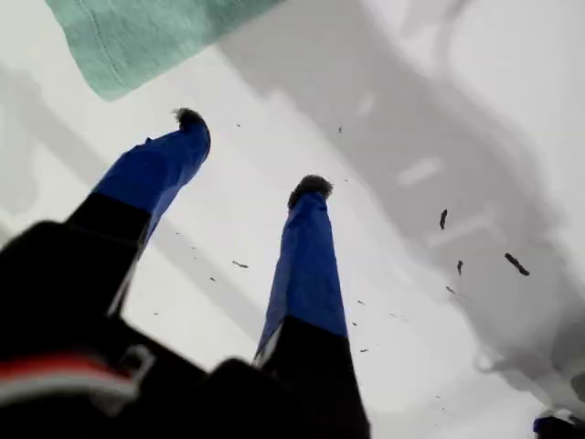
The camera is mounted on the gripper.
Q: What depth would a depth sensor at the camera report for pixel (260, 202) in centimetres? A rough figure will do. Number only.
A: 26
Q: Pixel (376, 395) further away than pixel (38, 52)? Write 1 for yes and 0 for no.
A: 1
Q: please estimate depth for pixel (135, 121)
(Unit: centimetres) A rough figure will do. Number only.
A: 25
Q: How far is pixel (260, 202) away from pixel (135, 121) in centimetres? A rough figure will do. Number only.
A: 8
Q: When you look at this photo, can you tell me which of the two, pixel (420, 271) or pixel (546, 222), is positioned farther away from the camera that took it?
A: pixel (420, 271)
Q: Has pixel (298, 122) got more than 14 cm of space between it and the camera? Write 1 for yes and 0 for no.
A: 1
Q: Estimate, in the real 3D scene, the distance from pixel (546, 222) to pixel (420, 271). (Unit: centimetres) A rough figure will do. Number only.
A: 7
